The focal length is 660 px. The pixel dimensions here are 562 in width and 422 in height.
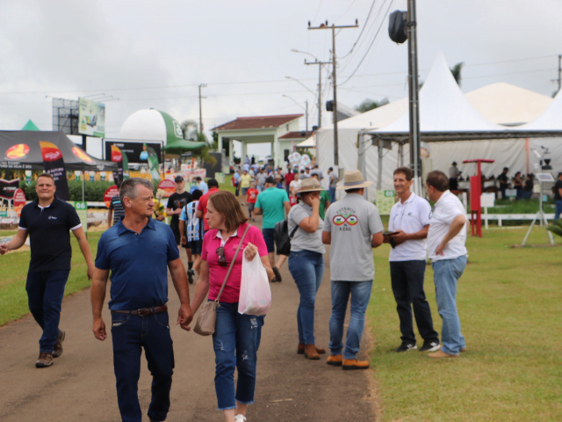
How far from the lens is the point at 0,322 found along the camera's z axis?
934 cm

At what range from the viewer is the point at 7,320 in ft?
31.2

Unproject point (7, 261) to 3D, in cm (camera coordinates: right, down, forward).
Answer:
(-691, 128, 1684)

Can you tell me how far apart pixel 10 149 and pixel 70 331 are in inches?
764

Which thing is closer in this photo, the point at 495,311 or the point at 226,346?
the point at 226,346

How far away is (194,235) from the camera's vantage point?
11.8 metres

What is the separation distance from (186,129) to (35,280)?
234ft

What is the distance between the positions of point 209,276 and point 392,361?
2.75m

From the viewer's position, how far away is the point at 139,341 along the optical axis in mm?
4522

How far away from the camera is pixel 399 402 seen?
17.9 ft

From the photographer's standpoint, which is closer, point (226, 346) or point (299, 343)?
point (226, 346)

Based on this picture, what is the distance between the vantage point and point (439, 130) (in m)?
24.0

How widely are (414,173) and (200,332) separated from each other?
1100 cm

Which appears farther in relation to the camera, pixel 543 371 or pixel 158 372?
pixel 543 371

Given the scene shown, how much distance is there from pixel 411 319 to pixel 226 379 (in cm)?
317

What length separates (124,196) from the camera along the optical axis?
455 cm

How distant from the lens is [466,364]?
21.4 ft

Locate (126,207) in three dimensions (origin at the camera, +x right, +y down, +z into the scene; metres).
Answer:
(-1.07, -0.02, 4.59)

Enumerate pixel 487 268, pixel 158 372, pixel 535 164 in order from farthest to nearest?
1. pixel 535 164
2. pixel 487 268
3. pixel 158 372

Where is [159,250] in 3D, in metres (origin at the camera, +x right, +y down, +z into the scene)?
(-0.84, 0.27, 4.61)

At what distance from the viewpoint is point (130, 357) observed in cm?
446

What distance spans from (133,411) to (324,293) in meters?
7.31

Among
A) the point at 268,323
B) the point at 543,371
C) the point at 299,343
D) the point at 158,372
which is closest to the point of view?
the point at 158,372
